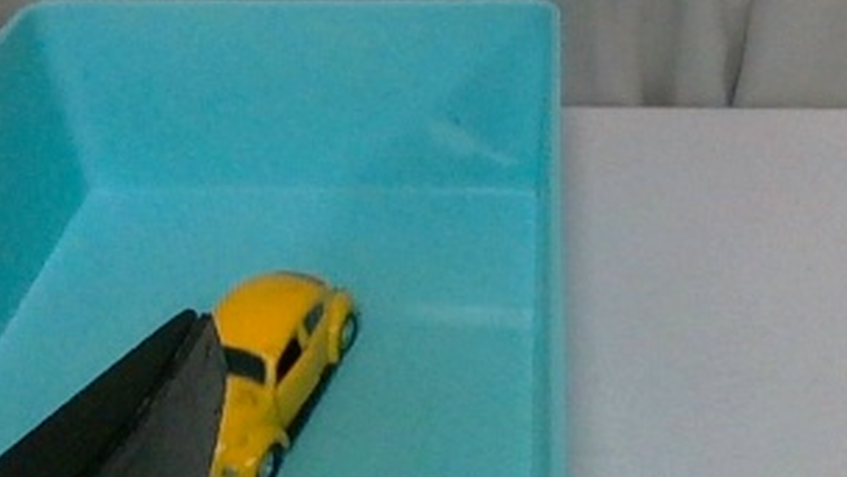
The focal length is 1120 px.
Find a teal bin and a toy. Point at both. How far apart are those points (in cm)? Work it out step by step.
Teal bin: at (137, 154), depth ~ 53.9 cm
Toy: at (285, 322), depth ~ 38.7 cm
Gap in the image plane ~ 11.9 cm
Depth gap = 53.9 - 38.7 = 15.2 cm
Straight-line distance = sqrt(gap in the image plane**2 + depth gap**2) = sqrt(11.9**2 + 15.2**2) = 19.3 cm
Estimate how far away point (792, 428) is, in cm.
42.0
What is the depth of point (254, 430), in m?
0.370
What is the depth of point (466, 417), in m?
0.418
